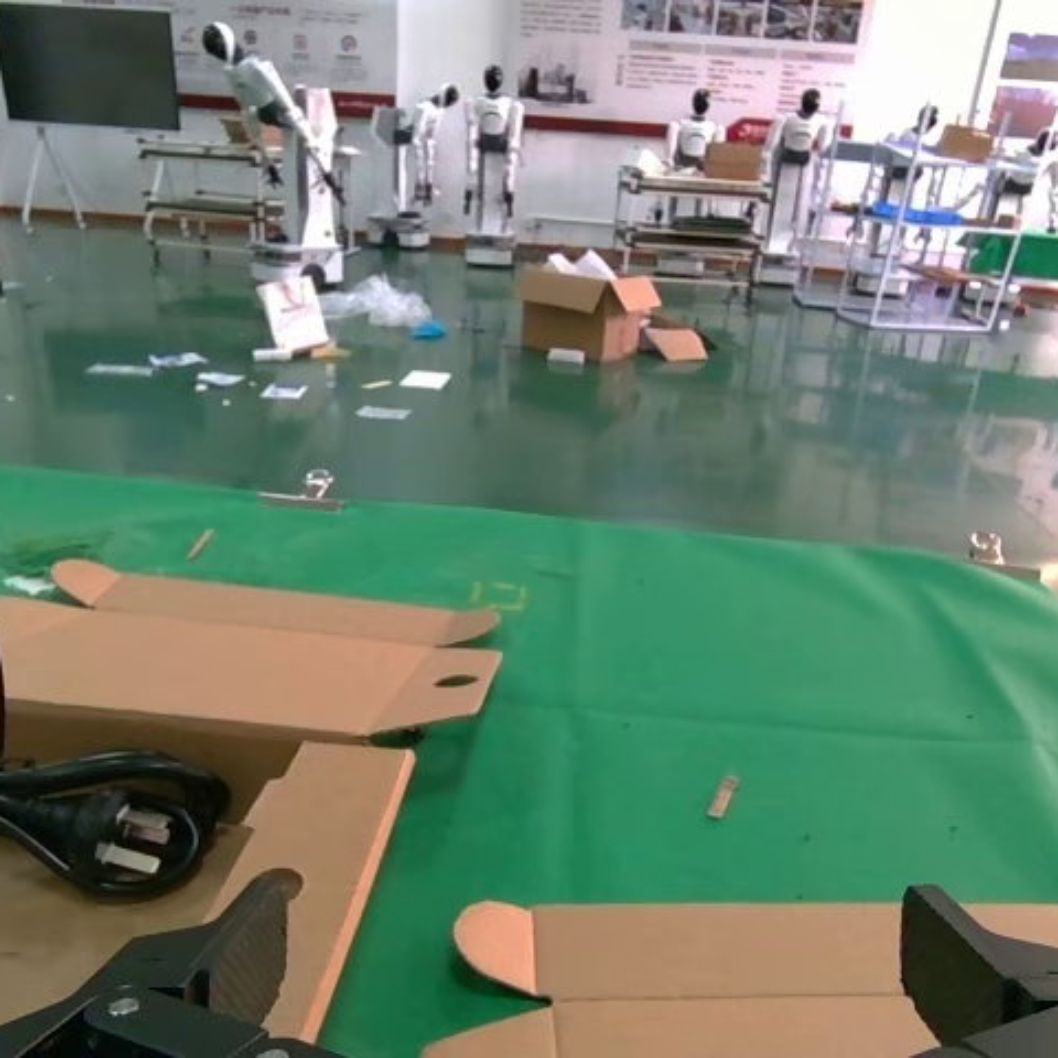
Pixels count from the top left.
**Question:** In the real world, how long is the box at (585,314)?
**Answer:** 1.9 ft

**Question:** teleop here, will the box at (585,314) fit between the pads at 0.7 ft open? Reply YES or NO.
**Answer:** NO

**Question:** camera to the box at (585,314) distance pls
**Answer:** 13.2 ft

